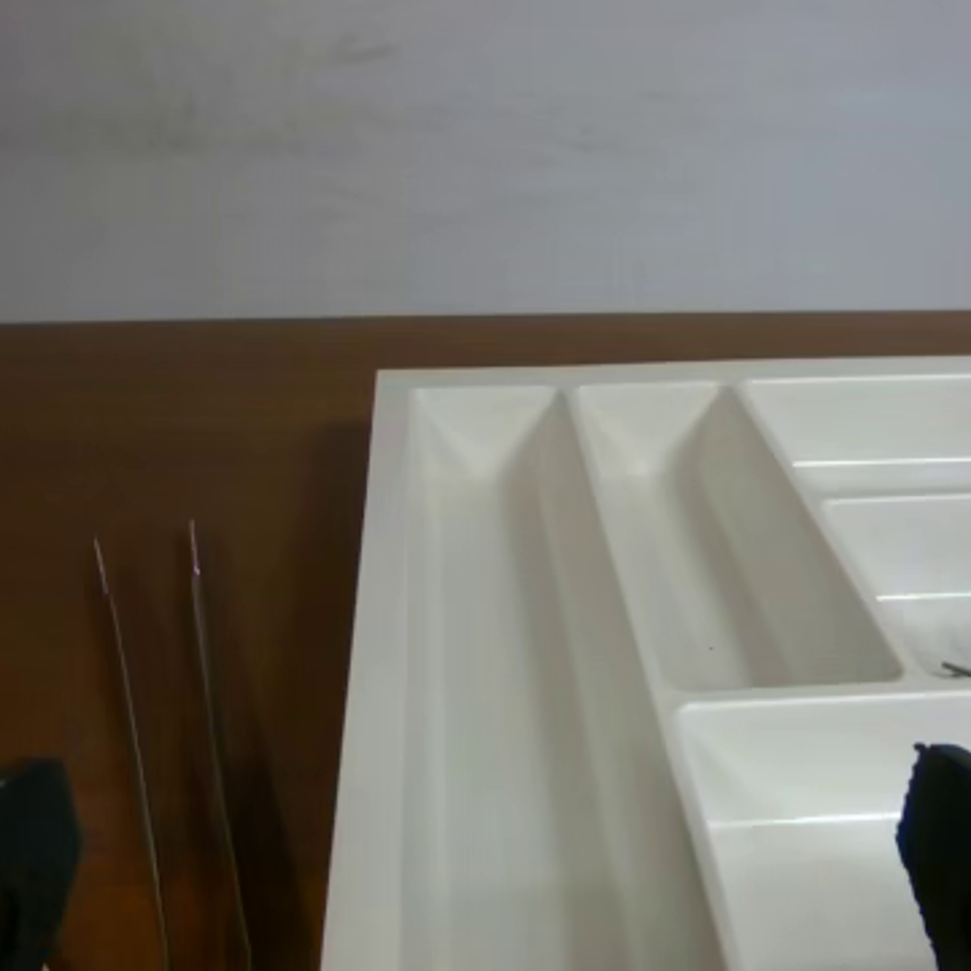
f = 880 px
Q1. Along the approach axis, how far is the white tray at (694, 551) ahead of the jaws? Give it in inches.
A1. Estimated 10.4 inches.

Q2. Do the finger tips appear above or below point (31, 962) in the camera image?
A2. In the camera image, the finger tips are above point (31, 962).

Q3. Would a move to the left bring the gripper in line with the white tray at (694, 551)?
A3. no

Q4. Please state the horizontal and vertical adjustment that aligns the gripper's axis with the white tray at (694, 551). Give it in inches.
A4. It's 3.4 inches right and 4.8 inches down in the gripper's frame.

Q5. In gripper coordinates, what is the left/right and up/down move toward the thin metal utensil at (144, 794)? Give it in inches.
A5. It's 4.5 inches left and 5.7 inches down.

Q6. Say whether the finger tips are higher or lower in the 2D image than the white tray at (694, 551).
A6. The finger tips are lower in the 2D image.

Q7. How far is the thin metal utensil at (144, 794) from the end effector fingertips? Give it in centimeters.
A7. The gap is 23.3 centimeters.

